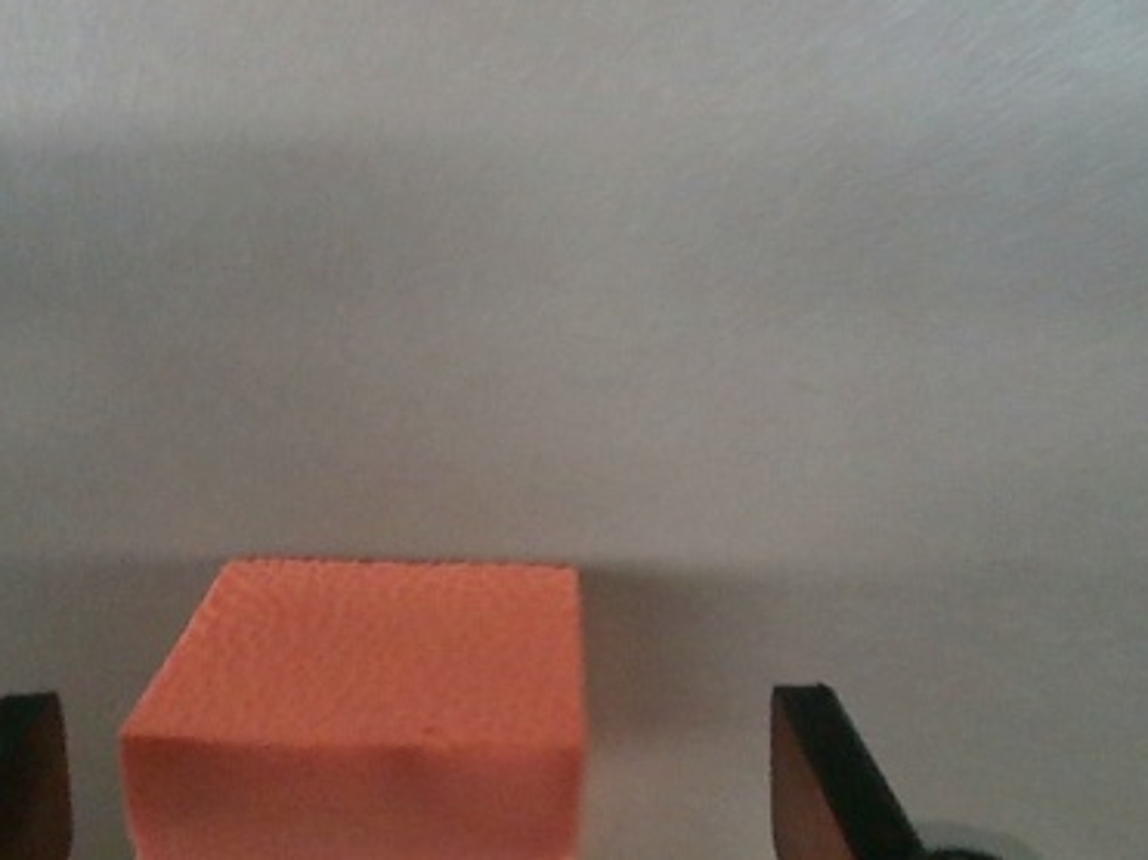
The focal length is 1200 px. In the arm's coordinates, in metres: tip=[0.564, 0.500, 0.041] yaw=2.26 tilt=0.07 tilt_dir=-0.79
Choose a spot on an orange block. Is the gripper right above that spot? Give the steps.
Orange block: pixel (357, 737)
Spot straight below the gripper: (421, 706)
Gap right in the picture ≈ -0.003 m
Gap up in the picture ≈ 0.010 m (measured in the arm's xy plane; from this camera angle, the point appears below the landing spot)
Picture right, in the arm's axes = (cos(yaw), sin(yaw)) = (cos(2.26), sin(2.26)) = (-0.636, 0.772)
Picture up, in the arm's axes = (-sin(yaw), cos(yaw)) = (-0.772, -0.636)
Move = gap right × picture right + gap up × picture up = -0.003 × (-0.636, 0.772) + 0.010 × (-0.772, -0.636) = (-0.006, -0.009) m
New position = tip + move = (0.564, 0.500) + (-0.006, -0.009) = (0.558, 0.491) m
Distance to move = √((-0.006)² + (-0.009)²) = 0.011 m
Lined up (within 0.02 m)? 0.011 < 0.02, so yes
